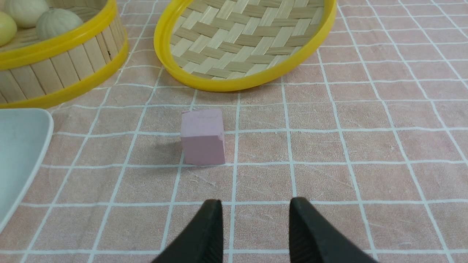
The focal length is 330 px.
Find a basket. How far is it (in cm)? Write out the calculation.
Pixel: (231, 43)
Edge pixels: (154, 45), (319, 45)
Apparent size = 319 - 154 = 165 px
Physical size: about 19.8 cm
Distance from the camera = focal length * physical size / apparent size = 330 * 19.8 / 165 = 39.6 cm
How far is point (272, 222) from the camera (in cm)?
24.1
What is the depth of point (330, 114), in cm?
32.5
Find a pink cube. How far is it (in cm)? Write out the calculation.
Pixel: (202, 127)
Edge pixels: (200, 110), (204, 165)
Apparent size = sqrt((204 - 200)^2 + (165 - 110)^2) = 55 px
Physical size: about 4.7 cm
Distance from the camera = focal length * physical size / apparent size = 330 * 4.7 / 55 = 28.2 cm
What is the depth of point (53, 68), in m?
0.339
